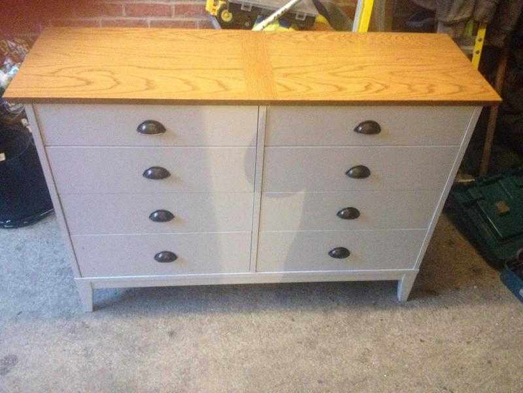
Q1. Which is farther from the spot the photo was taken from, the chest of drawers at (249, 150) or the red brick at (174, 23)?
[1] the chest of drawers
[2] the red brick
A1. 2

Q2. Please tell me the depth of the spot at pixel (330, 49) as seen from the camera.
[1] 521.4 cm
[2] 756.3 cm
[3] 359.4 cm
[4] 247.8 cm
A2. 4

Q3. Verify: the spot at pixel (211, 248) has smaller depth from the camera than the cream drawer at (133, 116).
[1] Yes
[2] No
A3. 2

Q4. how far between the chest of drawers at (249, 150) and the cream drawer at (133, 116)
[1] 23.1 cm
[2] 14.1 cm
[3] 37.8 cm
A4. 3

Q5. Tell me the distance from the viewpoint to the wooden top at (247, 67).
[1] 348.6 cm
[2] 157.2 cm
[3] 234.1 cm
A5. 3

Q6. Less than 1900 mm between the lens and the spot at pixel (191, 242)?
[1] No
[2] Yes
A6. 1

